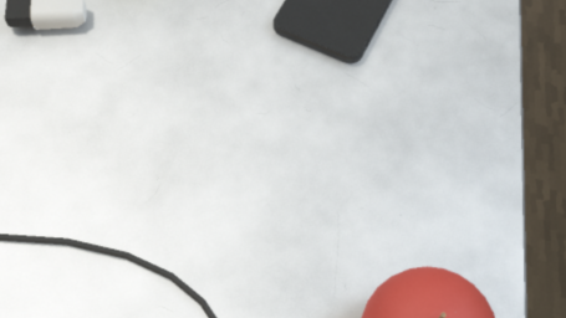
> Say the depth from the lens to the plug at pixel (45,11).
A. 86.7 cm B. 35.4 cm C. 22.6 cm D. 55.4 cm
D
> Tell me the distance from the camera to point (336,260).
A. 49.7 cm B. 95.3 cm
A
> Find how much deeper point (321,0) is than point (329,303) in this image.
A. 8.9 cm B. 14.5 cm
A
